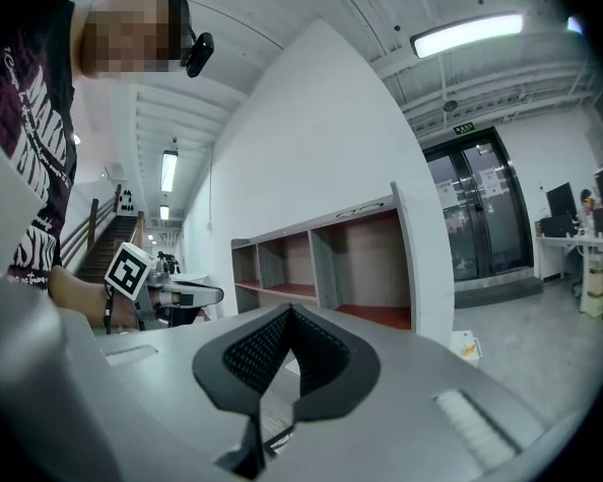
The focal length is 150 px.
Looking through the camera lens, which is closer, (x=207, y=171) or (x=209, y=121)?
(x=209, y=121)

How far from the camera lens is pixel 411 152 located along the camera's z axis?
1.136ft

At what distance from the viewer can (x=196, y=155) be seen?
6.393 ft

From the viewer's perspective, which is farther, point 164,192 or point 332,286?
point 164,192

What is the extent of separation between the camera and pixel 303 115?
24.08 inches

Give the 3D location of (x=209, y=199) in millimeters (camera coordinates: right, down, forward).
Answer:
(-1161, -516, 1708)

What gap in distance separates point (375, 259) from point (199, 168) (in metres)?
3.124

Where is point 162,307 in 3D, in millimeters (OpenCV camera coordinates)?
(-238, 121, 200)

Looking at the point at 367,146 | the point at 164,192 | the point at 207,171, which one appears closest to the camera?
the point at 367,146

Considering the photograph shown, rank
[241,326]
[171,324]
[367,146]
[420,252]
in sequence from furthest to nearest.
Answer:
[367,146] > [420,252] > [171,324] > [241,326]

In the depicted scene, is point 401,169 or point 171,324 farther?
point 401,169

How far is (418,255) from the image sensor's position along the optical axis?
35.9 cm

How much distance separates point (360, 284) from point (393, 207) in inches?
11.14

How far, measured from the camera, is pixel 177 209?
3761mm

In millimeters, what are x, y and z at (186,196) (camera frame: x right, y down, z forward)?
(-2877, -1082, 3160)

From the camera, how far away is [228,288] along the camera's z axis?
4.160 ft

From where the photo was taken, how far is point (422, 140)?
1.847 metres

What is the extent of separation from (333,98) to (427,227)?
2.031 feet

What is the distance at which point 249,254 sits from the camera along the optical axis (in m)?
0.930

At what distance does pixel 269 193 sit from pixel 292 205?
20.6cm

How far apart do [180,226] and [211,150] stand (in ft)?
13.441

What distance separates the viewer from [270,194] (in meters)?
0.796

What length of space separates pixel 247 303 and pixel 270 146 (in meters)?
0.954
